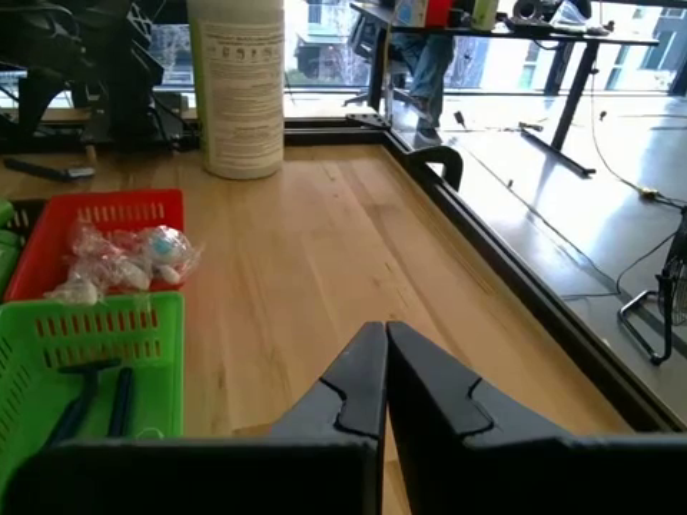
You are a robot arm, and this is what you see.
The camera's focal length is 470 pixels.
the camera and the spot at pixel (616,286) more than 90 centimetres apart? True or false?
true
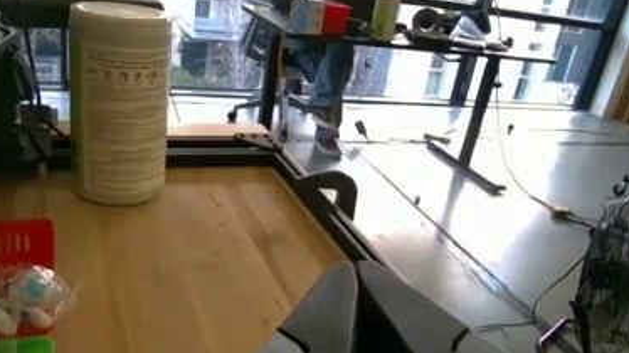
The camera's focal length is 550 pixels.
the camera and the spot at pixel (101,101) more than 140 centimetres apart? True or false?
false
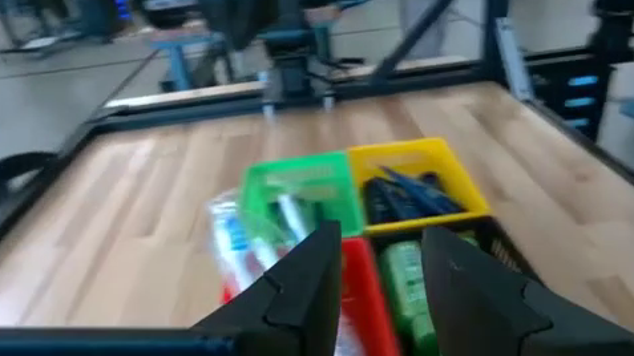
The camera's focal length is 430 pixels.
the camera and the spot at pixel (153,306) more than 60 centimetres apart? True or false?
false
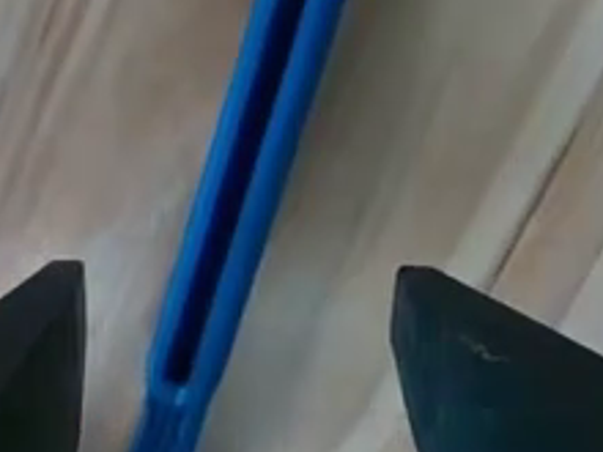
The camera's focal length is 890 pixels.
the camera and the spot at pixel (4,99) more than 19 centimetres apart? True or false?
false
